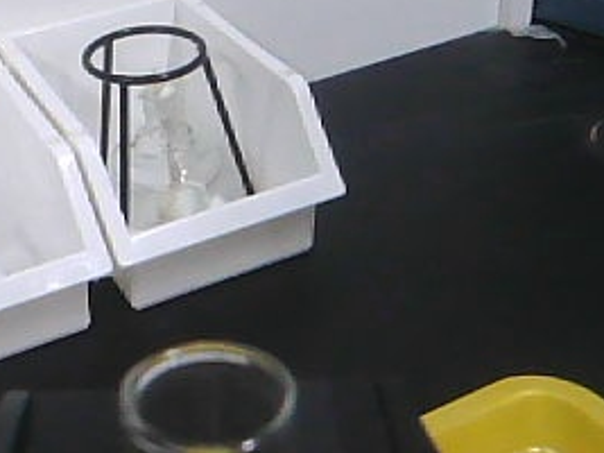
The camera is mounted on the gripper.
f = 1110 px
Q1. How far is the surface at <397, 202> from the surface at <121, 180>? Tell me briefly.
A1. Straight-line distance, the surface at <397, 202> to the surface at <121, 180>: 203 millimetres.

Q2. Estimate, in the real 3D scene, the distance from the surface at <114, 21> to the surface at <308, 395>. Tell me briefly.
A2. As the crow flies, the surface at <114, 21> to the surface at <308, 395> is 744 millimetres.

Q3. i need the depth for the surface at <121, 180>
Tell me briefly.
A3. In this image, the depth of the surface at <121, 180> is roughly 706 millimetres.

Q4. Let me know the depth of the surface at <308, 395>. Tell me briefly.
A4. The camera sees the surface at <308, 395> at a depth of 106 millimetres.

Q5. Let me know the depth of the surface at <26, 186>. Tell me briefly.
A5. Seen from the camera, the surface at <26, 186> lies at a depth of 711 millimetres.

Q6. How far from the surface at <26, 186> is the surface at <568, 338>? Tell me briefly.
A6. From the surface at <568, 338> to the surface at <26, 186> it is 348 millimetres.

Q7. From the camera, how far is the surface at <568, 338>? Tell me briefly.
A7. The surface at <568, 338> appears at a camera distance of 673 millimetres.

